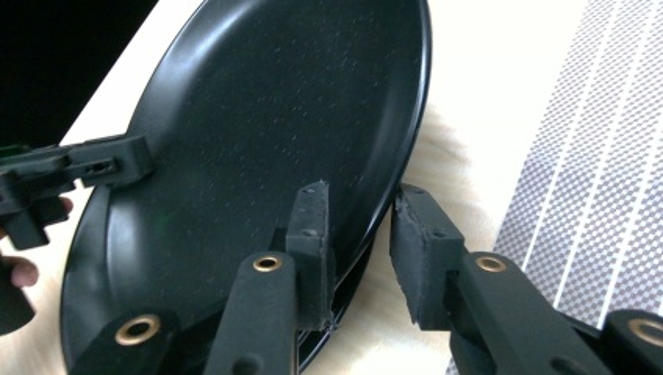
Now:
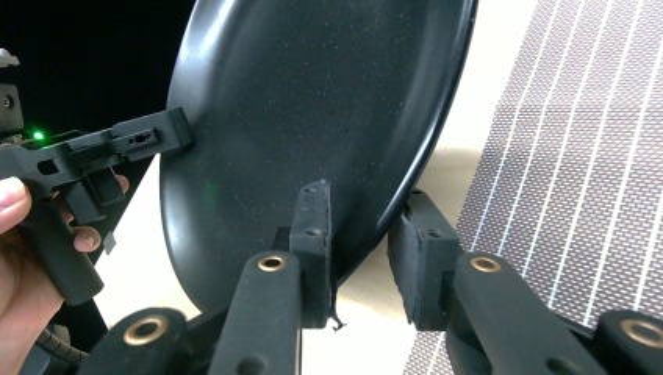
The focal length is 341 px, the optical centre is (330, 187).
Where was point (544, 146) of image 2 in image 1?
[593, 236]
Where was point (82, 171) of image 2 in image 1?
moved
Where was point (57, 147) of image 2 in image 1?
moved
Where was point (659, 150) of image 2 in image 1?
out of view
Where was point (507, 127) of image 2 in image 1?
[537, 196]
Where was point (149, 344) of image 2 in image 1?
on the gripper
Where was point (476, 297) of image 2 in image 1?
on the gripper
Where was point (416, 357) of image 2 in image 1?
out of view
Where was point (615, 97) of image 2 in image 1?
out of view
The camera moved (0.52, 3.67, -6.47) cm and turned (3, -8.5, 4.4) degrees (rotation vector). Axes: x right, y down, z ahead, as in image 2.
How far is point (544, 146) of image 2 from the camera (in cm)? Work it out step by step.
Same point in image 1: (593, 236)
Lens distortion: small
Corrected for the turn = (593, 236) rotated by (-3, 8.5, -4.4) degrees = (692, 237)
Disparity in x = 692 - 544 = 148 px
Pixels from centre = 692 - 330 = 362 px
Depth = (focal length * move right - pixels from centre * move ahead) / disparity = (341 * 0.52 - 362 * (-6.47)) / 148 = (177.32 - (-2342.14)) / 148 = 2519.46 / 148 = 17.0 cm
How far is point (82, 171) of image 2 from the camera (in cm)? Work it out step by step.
Same point in image 1: it moved, so can't triangulate
Estimated depth ~ 19.3 cm
